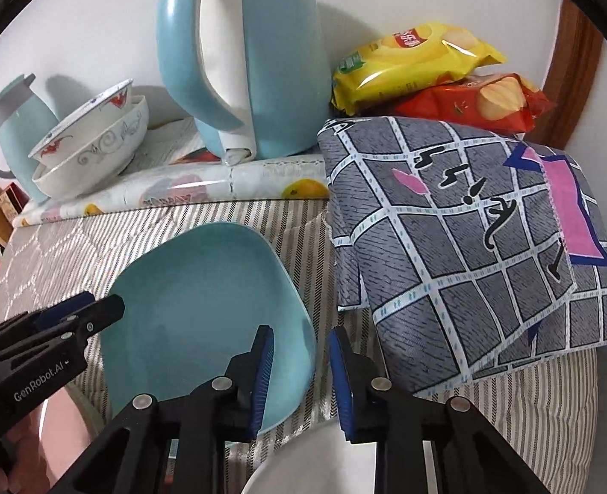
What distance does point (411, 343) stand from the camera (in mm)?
100

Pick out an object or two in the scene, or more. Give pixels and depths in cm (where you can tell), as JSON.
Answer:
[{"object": "checked fabric", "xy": [467, 254], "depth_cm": 13.1}, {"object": "snack bags", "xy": [425, 74], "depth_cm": 18.6}, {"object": "flask", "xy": [19, 117]}, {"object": "pink plate", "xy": [63, 421]}, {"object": "white bowl", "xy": [318, 485], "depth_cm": 8.7}]

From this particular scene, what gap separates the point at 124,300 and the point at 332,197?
16.1cm

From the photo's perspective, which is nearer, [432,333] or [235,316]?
[432,333]

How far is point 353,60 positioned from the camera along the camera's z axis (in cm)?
21.5

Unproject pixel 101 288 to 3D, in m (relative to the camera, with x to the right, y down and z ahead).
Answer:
(-0.189, 0.035, 0.191)

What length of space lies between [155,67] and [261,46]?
0.806 ft

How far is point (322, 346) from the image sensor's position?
6.11 inches

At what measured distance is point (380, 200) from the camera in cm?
12.9

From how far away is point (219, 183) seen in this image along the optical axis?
203 mm

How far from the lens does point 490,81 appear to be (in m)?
0.147

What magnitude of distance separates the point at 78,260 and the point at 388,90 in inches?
14.41

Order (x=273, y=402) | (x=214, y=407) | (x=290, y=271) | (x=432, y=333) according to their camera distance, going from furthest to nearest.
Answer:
1. (x=290, y=271)
2. (x=273, y=402)
3. (x=432, y=333)
4. (x=214, y=407)

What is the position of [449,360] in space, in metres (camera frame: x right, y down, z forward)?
(0.060, 0.045, 0.088)

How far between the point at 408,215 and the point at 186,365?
0.157 meters

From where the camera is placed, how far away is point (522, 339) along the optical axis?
0.422 feet

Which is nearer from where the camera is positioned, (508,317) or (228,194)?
(508,317)

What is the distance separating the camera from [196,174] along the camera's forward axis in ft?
0.684
